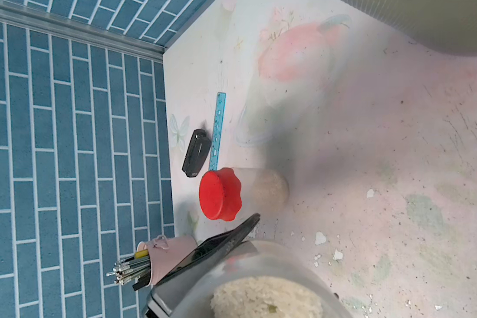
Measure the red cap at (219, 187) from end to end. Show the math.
True span ≈ 6.4 cm
Endpoints: (219, 169), (221, 219)
Span in pixels = √((221 - 219)² + (219 - 169)²) = 50 px
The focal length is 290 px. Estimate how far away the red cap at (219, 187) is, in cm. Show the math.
Depth = focal length · true span / span in pixels = 290 · 6.4 / 50 = 37.1 cm
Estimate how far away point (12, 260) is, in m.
0.61
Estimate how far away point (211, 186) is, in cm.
40.3
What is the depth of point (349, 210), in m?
0.40
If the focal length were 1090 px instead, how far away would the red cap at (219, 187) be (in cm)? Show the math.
Depth = focal length · true span / span in pixels = 1090 · 6.4 / 50 = 139.5 cm
